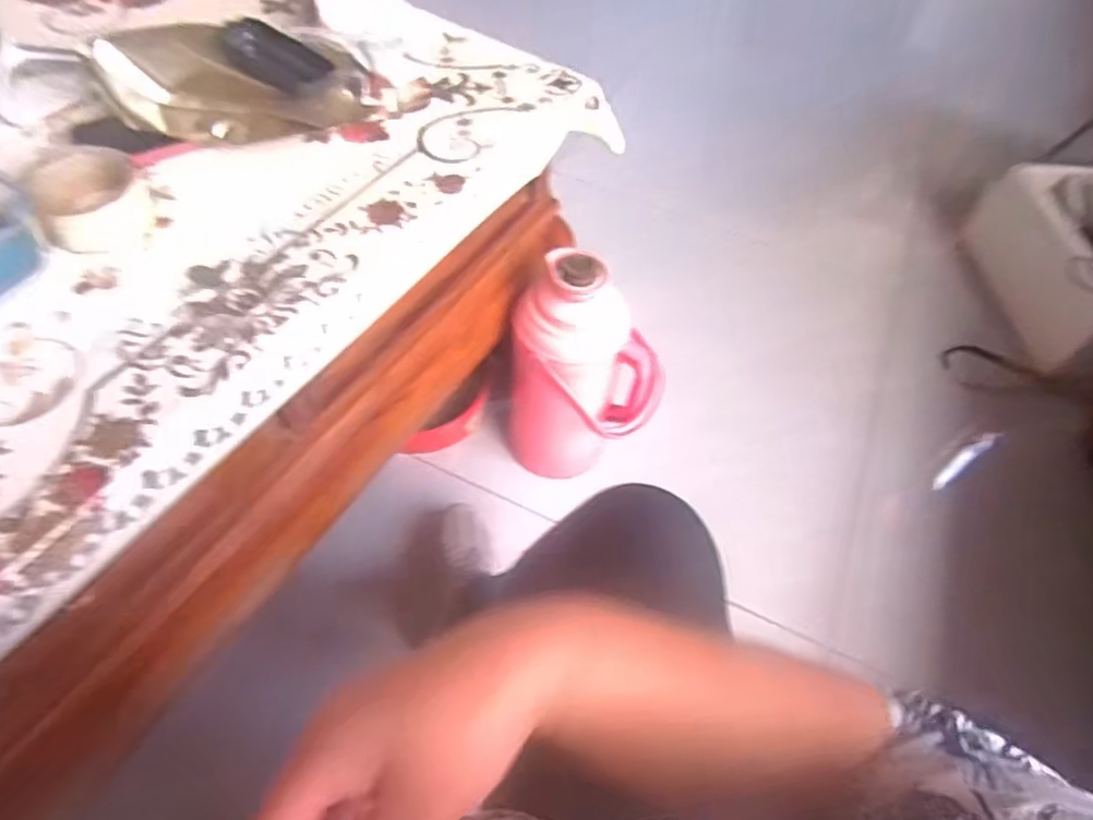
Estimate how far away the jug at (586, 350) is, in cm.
90.6
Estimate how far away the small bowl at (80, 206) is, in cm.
54.6
